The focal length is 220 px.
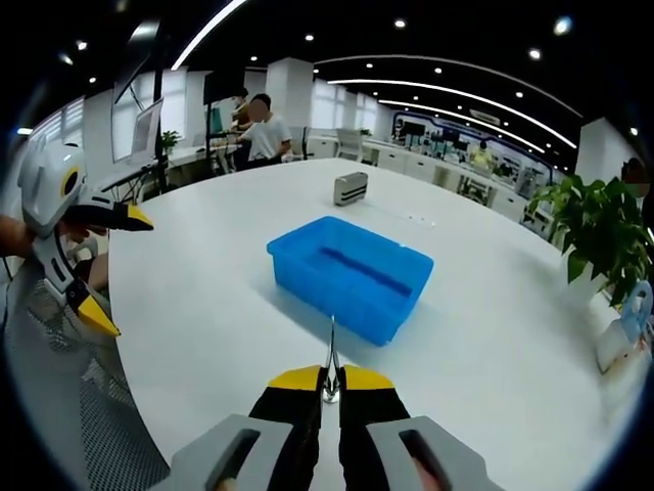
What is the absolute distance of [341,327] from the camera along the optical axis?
8.72 inches

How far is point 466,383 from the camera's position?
0.541 feet

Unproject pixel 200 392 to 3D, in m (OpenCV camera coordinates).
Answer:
(-0.114, 0.117, 0.139)

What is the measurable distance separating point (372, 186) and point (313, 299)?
558 millimetres

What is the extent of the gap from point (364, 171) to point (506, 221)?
65.2 cm

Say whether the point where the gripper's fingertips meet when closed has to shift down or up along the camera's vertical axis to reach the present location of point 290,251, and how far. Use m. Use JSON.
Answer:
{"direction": "up", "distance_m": 0.072}

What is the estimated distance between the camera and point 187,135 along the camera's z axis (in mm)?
2863

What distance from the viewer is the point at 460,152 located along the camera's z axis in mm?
3598

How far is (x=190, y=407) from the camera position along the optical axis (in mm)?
123

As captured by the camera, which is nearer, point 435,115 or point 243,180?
point 243,180

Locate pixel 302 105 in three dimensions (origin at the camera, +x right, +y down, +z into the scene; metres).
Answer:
(-0.460, -2.618, 2.994)

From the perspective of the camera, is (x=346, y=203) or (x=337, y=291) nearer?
(x=337, y=291)

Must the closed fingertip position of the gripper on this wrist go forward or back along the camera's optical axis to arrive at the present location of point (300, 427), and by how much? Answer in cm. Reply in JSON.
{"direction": "back", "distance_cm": 7.2}

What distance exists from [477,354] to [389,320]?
13.8 cm

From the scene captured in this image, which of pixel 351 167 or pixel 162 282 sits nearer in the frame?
pixel 162 282

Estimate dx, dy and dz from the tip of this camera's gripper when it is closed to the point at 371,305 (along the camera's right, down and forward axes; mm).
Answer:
(32, -22, 55)

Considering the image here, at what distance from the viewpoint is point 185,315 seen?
0.20m

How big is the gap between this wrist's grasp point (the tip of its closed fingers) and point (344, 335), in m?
0.09

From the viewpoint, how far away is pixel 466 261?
35.9 centimetres

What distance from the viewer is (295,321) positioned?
0.22 metres

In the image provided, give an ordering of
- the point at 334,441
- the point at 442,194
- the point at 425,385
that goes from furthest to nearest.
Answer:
the point at 442,194
the point at 425,385
the point at 334,441

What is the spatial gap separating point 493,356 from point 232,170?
238.0 cm

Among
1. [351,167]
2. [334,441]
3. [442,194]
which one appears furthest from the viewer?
[351,167]

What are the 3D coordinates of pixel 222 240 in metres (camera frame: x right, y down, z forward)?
(-0.185, -0.032, 0.338)

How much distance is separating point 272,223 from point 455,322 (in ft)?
1.16

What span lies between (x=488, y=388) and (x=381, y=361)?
0.13 m

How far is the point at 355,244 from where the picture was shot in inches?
11.93
